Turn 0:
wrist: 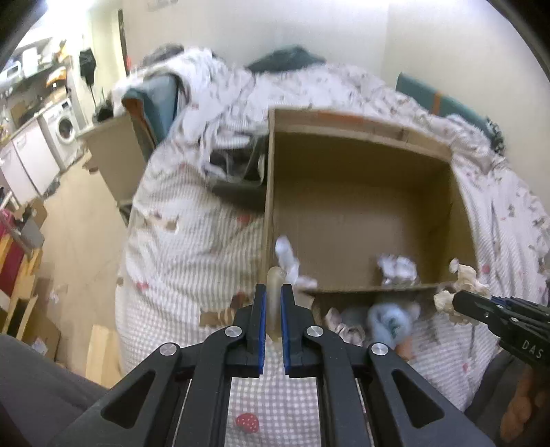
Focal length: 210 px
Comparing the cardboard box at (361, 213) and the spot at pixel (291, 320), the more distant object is the cardboard box at (361, 213).
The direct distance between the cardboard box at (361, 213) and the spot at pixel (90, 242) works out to 1.34 metres.
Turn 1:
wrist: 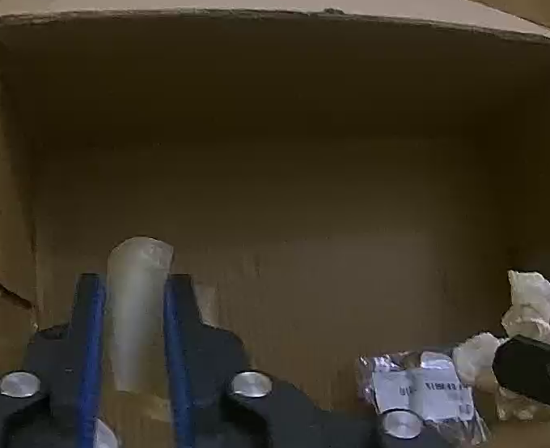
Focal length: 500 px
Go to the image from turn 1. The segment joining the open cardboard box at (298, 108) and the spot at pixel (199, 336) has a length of 0.16 metres.
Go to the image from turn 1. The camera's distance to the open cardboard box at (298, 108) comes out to 0.24 metres.
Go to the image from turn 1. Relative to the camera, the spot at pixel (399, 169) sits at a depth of 0.29 metres.
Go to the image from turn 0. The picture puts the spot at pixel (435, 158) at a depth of 0.23 metres.
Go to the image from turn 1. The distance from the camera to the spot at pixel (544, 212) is 0.26 metres.
